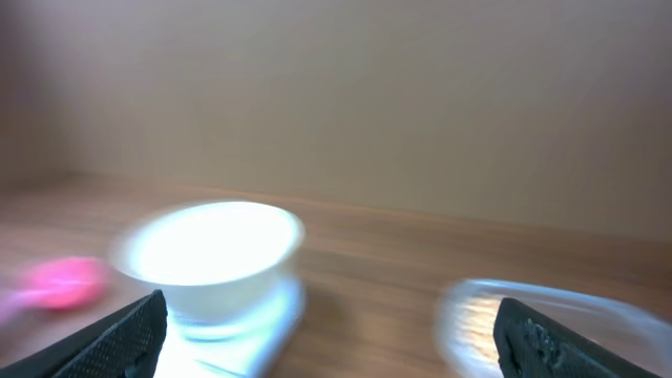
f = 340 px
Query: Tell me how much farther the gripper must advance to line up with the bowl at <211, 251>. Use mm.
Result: Roughly 278 mm
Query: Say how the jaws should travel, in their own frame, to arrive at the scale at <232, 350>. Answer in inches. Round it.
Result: Left 4 in / down 8 in / forward 6 in
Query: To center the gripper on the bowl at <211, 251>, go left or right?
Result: Left
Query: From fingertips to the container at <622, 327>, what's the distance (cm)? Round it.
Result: Roughly 31 cm
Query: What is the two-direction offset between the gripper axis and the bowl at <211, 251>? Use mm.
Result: Left 152 mm / down 175 mm
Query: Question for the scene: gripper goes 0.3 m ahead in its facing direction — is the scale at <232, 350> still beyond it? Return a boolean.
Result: False
